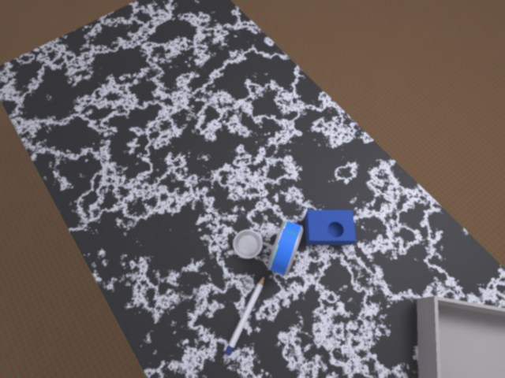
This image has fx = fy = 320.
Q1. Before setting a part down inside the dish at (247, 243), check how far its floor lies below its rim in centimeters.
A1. approx. 0.7 centimetres

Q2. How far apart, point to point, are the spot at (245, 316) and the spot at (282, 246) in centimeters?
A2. approx. 13.5 centimetres

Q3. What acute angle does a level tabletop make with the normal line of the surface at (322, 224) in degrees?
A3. approx. 90°

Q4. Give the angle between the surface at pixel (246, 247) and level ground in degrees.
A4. approx. 0°

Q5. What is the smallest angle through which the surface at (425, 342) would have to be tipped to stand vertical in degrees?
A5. approx. 0°

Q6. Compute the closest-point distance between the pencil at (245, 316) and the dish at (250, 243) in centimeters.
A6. approx. 3.5 centimetres

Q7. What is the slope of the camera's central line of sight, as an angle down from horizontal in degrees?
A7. approx. 68°

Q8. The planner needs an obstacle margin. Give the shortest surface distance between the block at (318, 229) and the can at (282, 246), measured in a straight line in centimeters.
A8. approx. 1.2 centimetres

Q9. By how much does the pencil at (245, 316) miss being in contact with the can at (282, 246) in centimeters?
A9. approx. 1.9 centimetres

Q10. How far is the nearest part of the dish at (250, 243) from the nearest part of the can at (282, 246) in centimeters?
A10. approx. 2.0 centimetres

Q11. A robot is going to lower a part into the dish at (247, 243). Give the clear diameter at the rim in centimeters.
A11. approx. 4.6 centimetres

